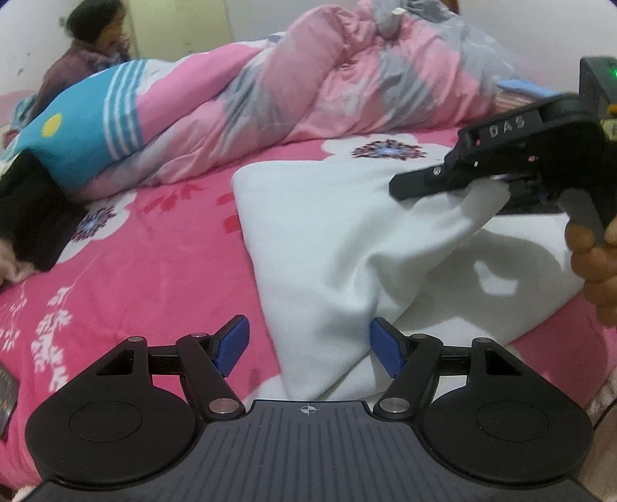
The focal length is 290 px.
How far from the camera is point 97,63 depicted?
2.070ft

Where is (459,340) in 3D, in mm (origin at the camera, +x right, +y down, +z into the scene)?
(94, 54, 158)

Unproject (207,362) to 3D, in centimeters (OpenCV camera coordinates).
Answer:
(-3.2, 3.4, 8.2)

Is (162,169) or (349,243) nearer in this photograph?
(349,243)

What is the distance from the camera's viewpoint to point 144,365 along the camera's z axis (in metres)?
0.074

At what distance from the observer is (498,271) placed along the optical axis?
191 mm

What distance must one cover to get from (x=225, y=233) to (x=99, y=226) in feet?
1.065

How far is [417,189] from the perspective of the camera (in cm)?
16.1

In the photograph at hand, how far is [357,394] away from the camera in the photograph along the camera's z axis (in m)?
0.140

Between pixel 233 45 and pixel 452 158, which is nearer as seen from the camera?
pixel 452 158

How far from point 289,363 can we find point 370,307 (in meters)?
0.052

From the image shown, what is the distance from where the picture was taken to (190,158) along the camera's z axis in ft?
1.679

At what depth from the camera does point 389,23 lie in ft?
1.799

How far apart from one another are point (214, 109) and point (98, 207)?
1.135 ft

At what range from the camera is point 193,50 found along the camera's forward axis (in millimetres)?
1616

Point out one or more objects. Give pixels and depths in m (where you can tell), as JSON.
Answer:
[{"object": "white garment", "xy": [328, 231]}, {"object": "blue striped pillow", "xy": [88, 136], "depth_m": 0.429}, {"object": "person", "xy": [88, 50]}, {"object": "pink flowered bed sheet", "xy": [146, 270], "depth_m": 0.294}]

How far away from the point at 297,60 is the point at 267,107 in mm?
139

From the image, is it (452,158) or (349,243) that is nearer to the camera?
(452,158)
